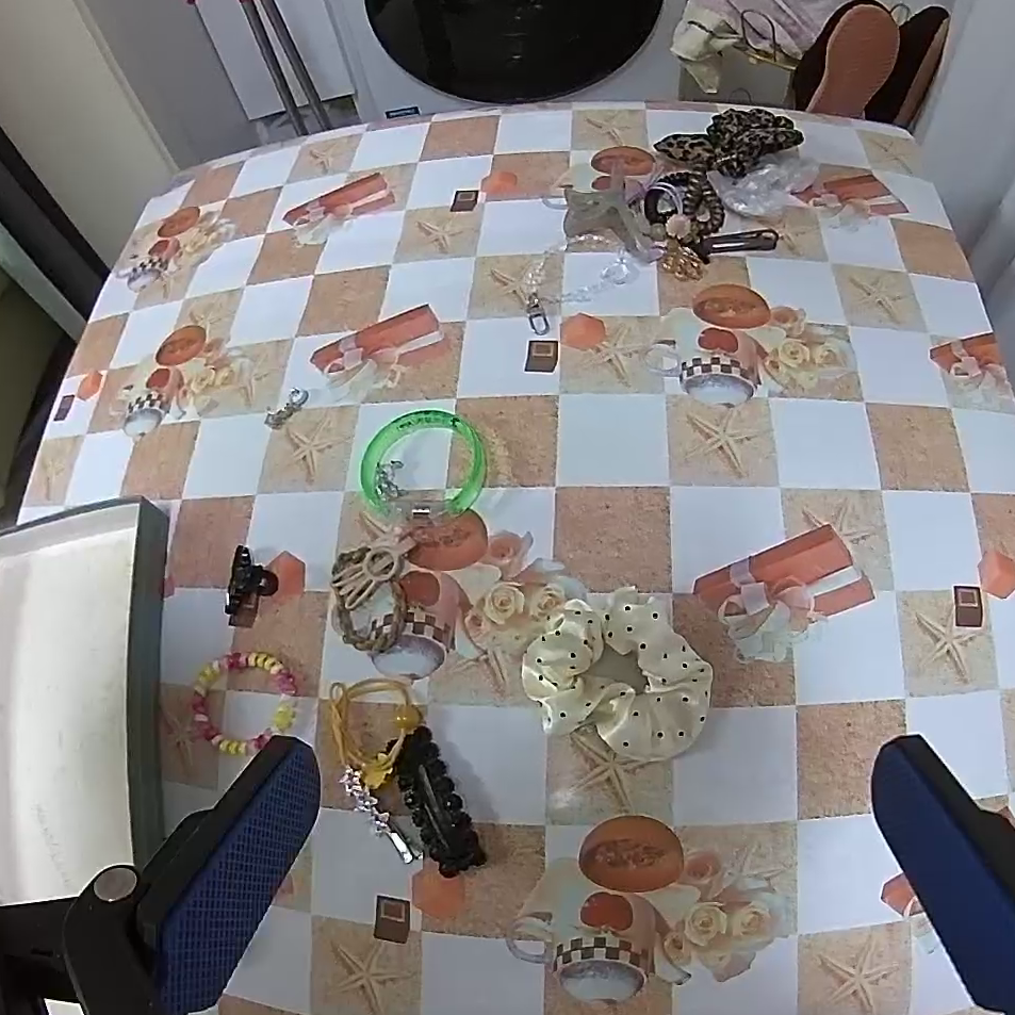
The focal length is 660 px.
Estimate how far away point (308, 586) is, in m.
0.369
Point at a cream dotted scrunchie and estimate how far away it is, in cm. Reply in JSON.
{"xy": [654, 721], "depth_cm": 31.9}
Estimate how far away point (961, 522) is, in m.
0.367
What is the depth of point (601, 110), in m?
0.496
